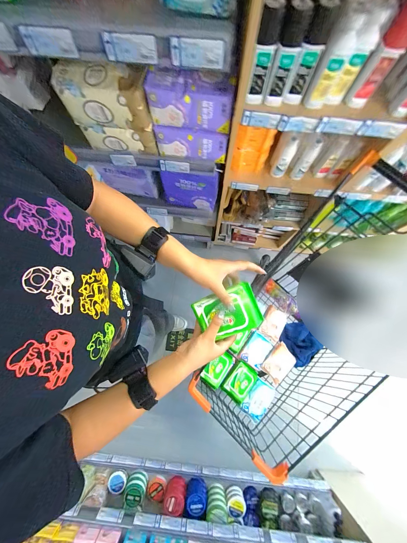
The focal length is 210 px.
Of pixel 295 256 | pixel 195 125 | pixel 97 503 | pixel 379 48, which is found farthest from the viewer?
pixel 97 503

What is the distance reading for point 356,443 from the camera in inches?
52.65

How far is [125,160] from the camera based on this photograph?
69.3 centimetres

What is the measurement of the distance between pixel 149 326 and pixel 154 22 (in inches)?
27.16

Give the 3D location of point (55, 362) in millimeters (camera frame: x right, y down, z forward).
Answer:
(-137, 84, 197)

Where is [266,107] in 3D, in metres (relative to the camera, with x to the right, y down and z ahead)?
(0.146, -0.382, 0.493)

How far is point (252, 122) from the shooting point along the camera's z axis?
516 mm

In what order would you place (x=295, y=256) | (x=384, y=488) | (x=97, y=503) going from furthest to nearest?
(x=384, y=488) → (x=97, y=503) → (x=295, y=256)

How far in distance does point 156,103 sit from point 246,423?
1.026 meters

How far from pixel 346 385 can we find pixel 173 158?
0.852 m

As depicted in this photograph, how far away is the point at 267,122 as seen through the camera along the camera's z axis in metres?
0.510

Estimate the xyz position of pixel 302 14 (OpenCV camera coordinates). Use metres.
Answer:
(0.166, -0.429, 0.354)

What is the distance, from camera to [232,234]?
4.321ft

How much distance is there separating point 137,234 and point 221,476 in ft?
4.284

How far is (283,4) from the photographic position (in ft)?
1.139

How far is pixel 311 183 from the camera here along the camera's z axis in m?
0.737

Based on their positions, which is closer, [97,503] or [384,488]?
[97,503]

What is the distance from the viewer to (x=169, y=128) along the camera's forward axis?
0.578 metres

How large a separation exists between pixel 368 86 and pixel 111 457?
1.729 meters

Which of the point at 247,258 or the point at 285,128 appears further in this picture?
the point at 247,258

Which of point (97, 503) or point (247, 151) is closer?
point (247, 151)

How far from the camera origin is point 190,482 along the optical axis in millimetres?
1026

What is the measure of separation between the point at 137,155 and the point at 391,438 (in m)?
2.053
